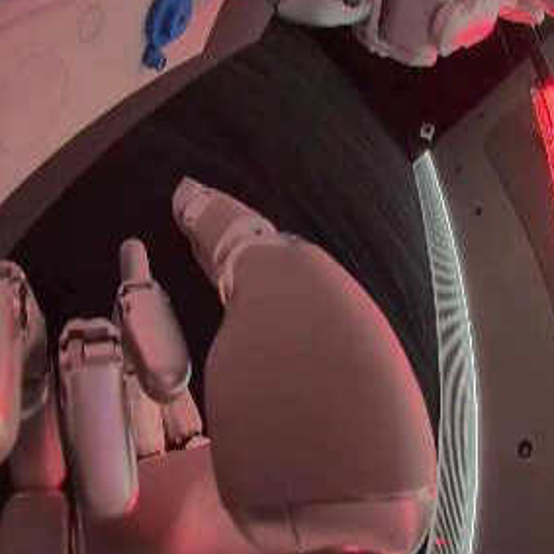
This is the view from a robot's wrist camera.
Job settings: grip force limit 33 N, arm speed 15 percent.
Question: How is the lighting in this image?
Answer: Dim, with a reddish tint

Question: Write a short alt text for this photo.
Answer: A pale robot hand over a dark surface, with a blue object near the top edge.

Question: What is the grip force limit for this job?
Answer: The grip force limit is 33 N.

Question: Which is nearer to the camera, would you say: the point located at <169, 14> or the surface at <75, 94>?
Answer: the surface at <75, 94>

Question: Tell me how far into the scene the surface at <63, 26> sits, measured from the camera.
Answer: 0.098 m

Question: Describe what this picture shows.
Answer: A wrist camera view shows a light-coloured robotic hand with jointed fingers over a dark surface, with a blue item on a pale surface at the upper left, part of another pale mechanical form at the top, and a bright light strip on the right.

Question: Does the surface at <89, 14> lie beyond 0.06 m of the camera? Reply YES or NO.
Answer: YES

Question: What's the distance to the surface at <14, 55> from the camera position?
Answer: 0.075 m

